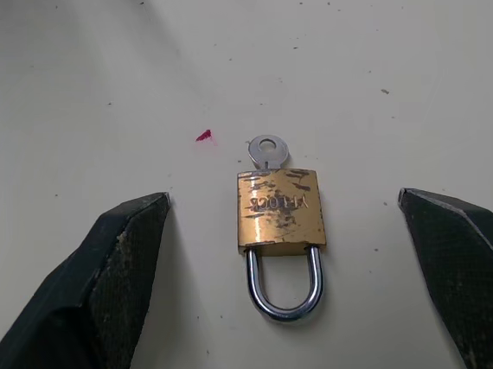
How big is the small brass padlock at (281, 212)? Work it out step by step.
Physical size ≈ 5.7 cm
Edges: (281, 139), (281, 321)
Apparent size = 321 - 139 = 182 px
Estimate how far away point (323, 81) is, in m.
0.136
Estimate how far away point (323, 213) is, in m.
0.107
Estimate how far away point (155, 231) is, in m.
0.085
